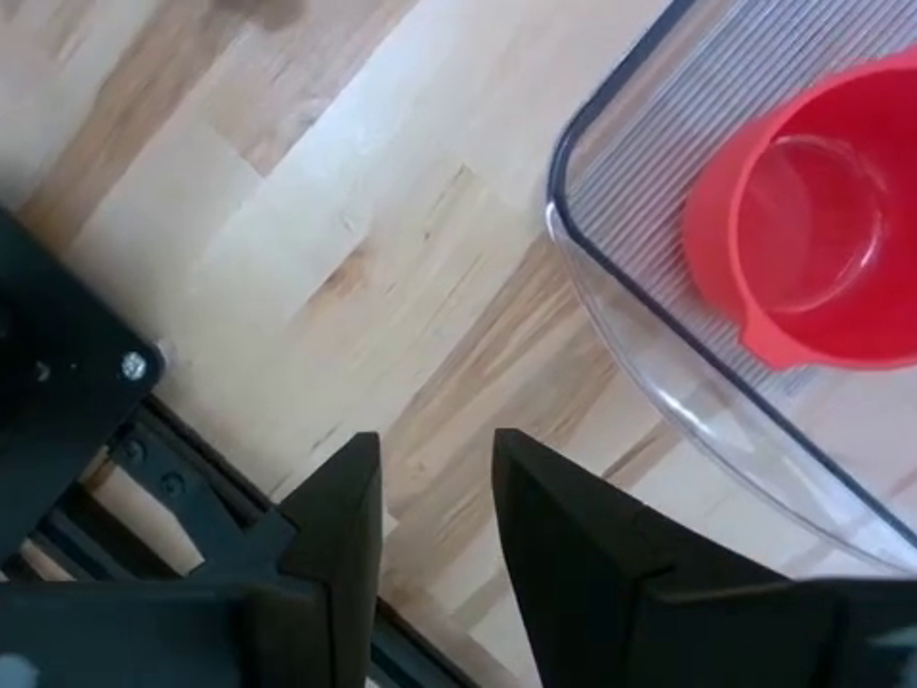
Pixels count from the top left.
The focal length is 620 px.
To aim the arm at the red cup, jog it 150 millimeters right and 25 millimeters up.
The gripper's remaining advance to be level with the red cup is 123 millimeters.
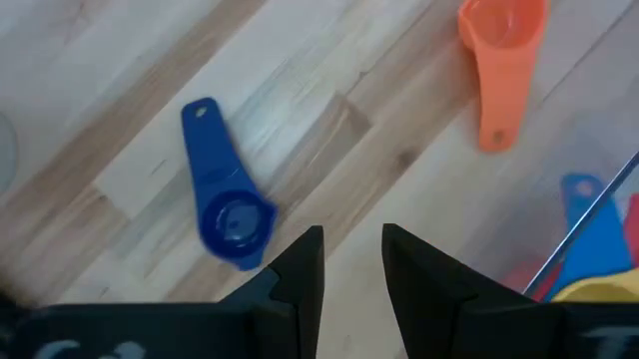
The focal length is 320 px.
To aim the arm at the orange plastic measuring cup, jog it 129 millimeters right and 86 millimeters up.
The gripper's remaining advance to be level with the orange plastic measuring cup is 179 millimeters.
